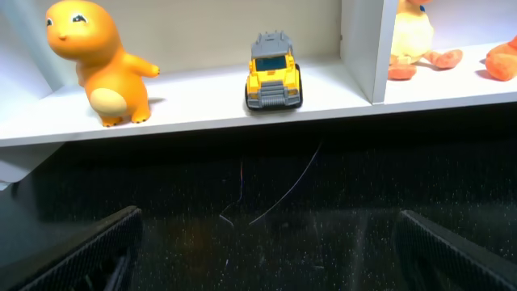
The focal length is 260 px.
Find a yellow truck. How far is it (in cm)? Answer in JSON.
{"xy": [273, 83], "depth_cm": 26.4}
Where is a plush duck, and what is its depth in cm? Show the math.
Position in the image: (502, 56)
Edges: (501, 44), (501, 80)
Apparent size = 80 − 44 = 36 px
Actual size ≈ 3.6 cm
Depth = focal length × actual size / apparent size = 260 × 3.6 / 36 = 26.0 cm
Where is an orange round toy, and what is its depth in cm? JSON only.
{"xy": [83, 39], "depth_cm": 25.9}
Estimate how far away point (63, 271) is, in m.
0.063
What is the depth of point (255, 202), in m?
0.316
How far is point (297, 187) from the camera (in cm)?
32.8
